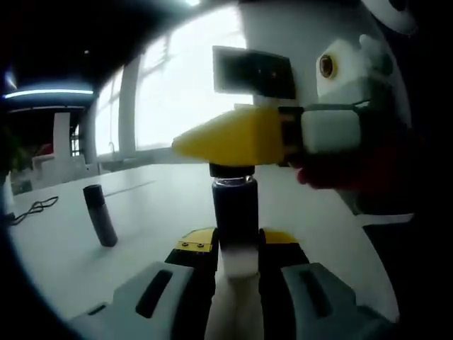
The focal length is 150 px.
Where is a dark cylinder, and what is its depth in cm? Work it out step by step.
Position in the image: (235, 187)
Edges: (214, 207), (257, 203)
Size in pixels = √((257 - 214)² + (207 - 203)²) = 43 px
Actual size ≈ 2.7 cm
Distance from the camera = focal length · actual size / size in pixels = 150 · 2.7 / 43 = 9.4 cm
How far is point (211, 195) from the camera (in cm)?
35.4
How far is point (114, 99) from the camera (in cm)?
214.0
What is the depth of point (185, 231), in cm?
19.2
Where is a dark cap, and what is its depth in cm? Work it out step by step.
Position in the image: (221, 171)
Edges: (210, 170), (253, 173)
Size in pixels = √((253 - 210)² + (173 - 170)²) = 43 px
Actual size ≈ 2.7 cm
Distance from the camera = focal length · actual size / size in pixels = 150 · 2.7 / 43 = 9.4 cm
